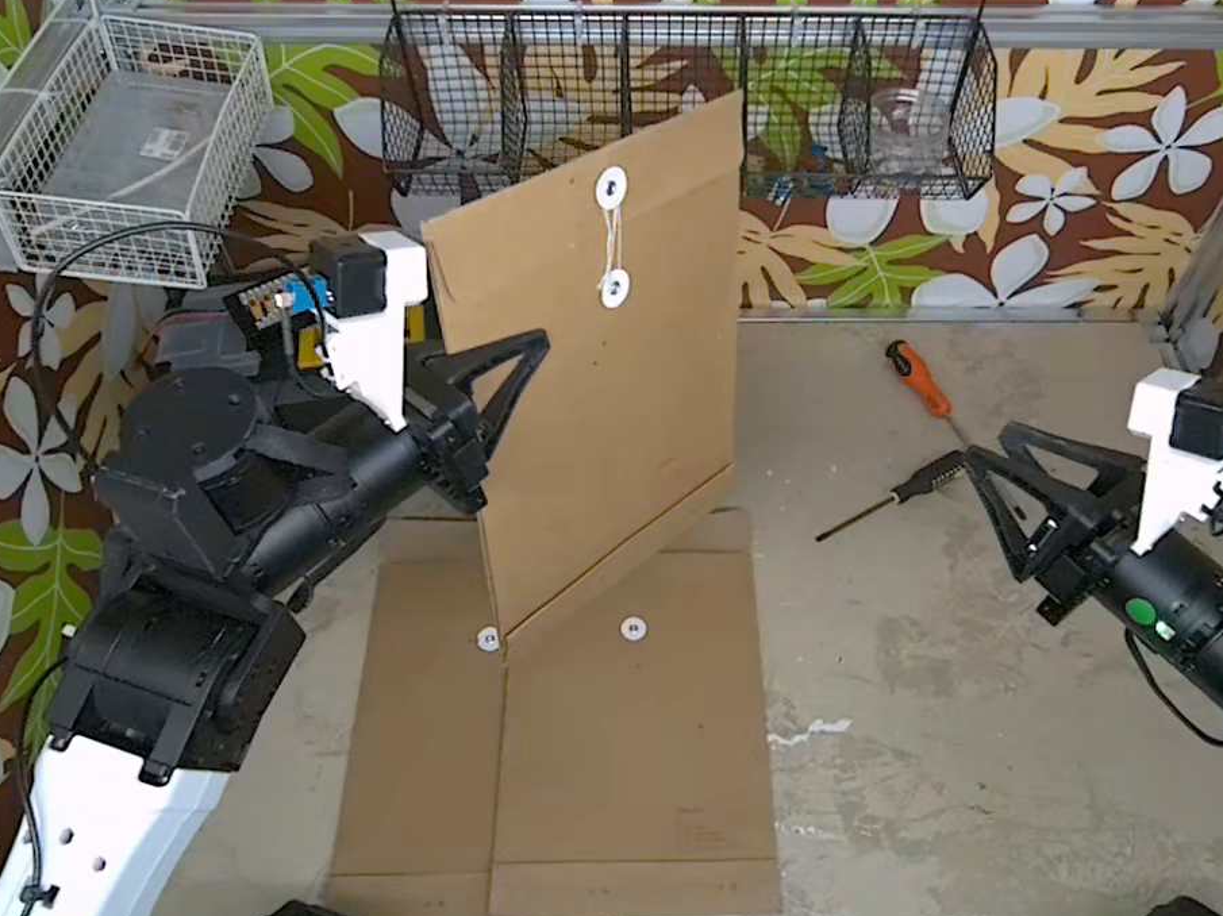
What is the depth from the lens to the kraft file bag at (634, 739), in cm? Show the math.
Opposite edges: (499, 739), (770, 739)
True size: about 24.8 cm
Apparent size = 770 - 499 = 271 px
Focal length: about 990 px
Distance from the camera = focal length * true size / apparent size = 990 * 24.8 / 271 = 90.6 cm
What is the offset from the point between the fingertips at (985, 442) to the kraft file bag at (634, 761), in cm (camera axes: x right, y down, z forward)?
-21.7, 29.5, 29.5
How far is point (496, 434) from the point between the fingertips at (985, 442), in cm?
28.9
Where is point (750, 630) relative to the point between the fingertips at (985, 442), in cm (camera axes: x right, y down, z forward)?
-10.5, 19.5, 37.6
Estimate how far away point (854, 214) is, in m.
1.167
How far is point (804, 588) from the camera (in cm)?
101.0
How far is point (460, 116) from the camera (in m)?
1.010
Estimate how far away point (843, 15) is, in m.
0.933
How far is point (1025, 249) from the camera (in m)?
1.188
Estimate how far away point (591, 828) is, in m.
0.847
